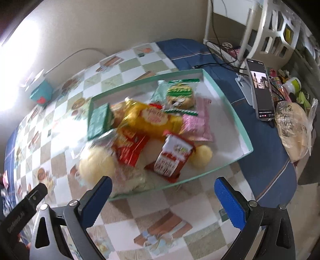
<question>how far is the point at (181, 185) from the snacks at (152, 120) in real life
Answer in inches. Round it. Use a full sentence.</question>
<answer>The straight-line distance between the snacks at (152, 120) and the point at (181, 185) is 5in.</answer>
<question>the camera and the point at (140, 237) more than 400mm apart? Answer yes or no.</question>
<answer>no</answer>
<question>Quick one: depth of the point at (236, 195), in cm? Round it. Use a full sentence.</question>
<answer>Relative to the camera, the point at (236, 195) sits at a depth of 7cm.</answer>
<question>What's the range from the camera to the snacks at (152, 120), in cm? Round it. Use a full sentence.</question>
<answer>In camera coordinates, the snacks at (152, 120) has a depth of 19cm.</answer>
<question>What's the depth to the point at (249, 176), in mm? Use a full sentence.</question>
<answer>In camera coordinates, the point at (249, 176) has a depth of 196mm.</answer>
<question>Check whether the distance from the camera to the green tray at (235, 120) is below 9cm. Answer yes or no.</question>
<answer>no</answer>
